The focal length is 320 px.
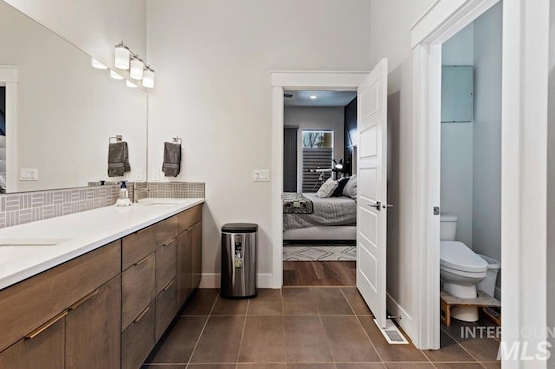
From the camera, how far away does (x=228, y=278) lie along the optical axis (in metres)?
2.94

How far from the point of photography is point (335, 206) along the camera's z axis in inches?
186

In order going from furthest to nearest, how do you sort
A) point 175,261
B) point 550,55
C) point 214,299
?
point 214,299, point 175,261, point 550,55

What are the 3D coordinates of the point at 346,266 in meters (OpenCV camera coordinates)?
(0.85, 1.01, 3.92)

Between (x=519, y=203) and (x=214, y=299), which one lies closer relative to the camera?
(x=519, y=203)

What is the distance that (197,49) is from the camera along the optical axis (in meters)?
3.17

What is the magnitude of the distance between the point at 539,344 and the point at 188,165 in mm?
2862

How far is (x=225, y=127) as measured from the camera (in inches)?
126

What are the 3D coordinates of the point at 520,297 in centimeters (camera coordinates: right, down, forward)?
(96, 45, 126)

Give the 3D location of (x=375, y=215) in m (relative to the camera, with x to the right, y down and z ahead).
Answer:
(0.78, 0.25, 2.52)

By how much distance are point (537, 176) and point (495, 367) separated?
136 cm

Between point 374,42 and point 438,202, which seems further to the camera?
point 374,42

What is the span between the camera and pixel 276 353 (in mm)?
2047

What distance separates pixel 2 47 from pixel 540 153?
2420 millimetres

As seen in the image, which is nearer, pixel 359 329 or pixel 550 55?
pixel 550 55

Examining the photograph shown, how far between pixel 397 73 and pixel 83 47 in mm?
2352

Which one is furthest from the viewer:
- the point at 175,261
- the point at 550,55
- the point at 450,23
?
the point at 175,261

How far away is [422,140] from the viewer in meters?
2.08

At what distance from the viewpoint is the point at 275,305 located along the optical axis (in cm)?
280

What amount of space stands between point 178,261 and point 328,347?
1233 mm

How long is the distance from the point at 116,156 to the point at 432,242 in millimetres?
2552

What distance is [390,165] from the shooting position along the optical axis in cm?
273

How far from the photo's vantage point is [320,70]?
317cm
